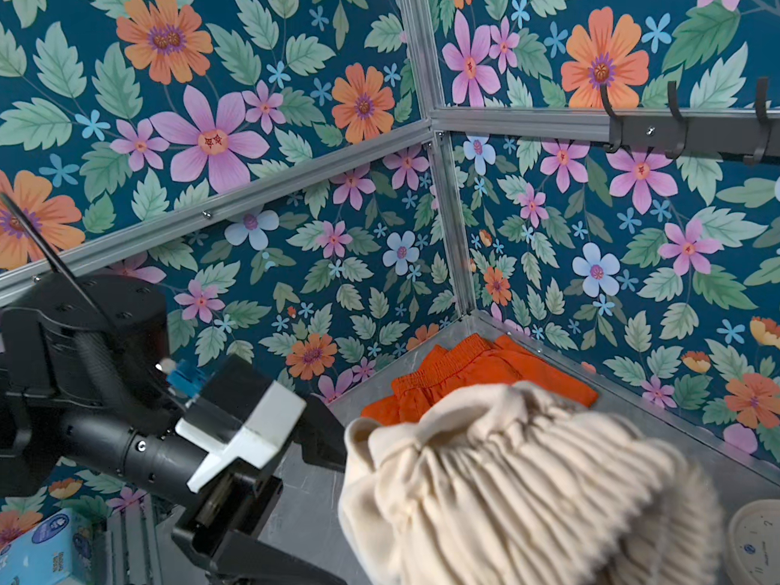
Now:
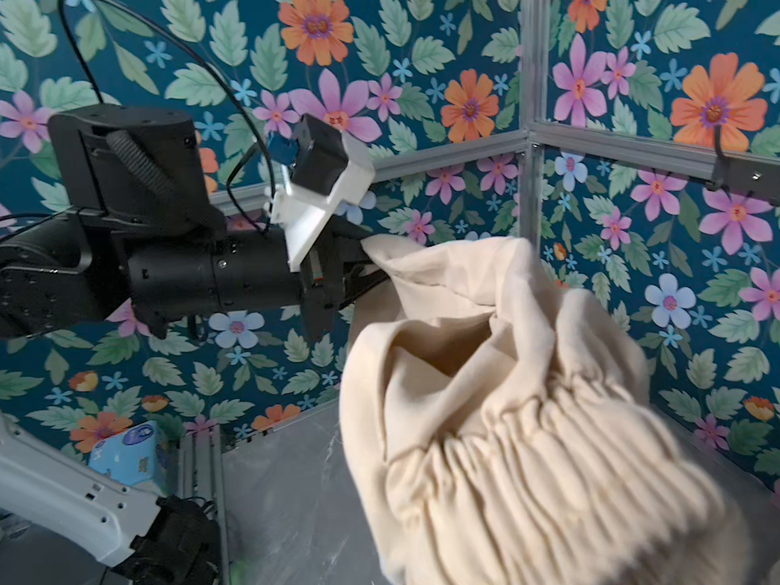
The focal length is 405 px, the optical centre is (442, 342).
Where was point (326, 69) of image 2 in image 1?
[189, 85]
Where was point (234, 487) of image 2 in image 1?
[171, 561]
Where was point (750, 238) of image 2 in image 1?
[658, 194]
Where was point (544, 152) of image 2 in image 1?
[450, 139]
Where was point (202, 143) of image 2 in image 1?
[54, 192]
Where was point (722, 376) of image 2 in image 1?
[657, 336]
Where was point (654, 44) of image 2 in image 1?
[531, 9]
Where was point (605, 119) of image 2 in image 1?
[501, 95]
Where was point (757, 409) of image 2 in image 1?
[695, 363]
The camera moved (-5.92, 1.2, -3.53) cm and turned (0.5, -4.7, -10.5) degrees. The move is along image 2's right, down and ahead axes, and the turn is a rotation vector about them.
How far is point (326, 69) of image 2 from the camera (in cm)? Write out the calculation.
Match in image 1: (189, 85)
Lens distortion: small, but non-square pixels can throw off triangulation
Depth ≈ 61.7 cm
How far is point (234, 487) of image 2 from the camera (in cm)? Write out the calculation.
Match in image 1: (171, 561)
Lens distortion: small, but non-square pixels can throw off triangulation
Depth ≈ 67.6 cm
